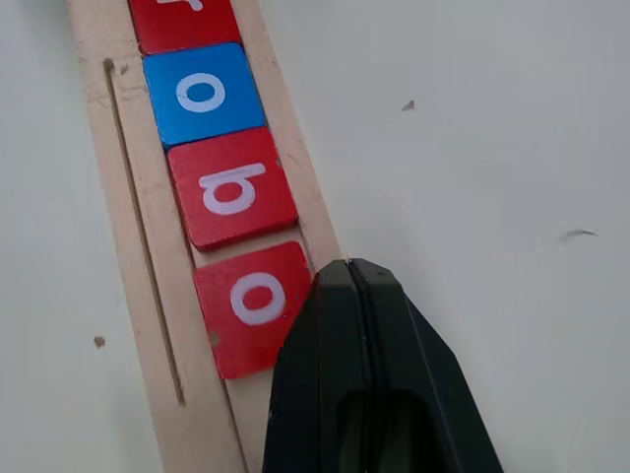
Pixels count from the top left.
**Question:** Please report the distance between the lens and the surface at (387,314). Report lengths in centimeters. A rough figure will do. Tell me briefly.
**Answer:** The depth of the surface at (387,314) is 7 cm.

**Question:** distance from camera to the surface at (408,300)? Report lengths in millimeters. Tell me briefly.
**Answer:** In this image, the depth of the surface at (408,300) is roughly 78 mm.

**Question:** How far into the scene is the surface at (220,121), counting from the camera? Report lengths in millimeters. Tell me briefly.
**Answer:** Measured from the camera, the surface at (220,121) is 113 mm away.

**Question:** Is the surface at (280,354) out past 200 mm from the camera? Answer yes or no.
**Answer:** no

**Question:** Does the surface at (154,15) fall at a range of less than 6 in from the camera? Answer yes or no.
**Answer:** yes

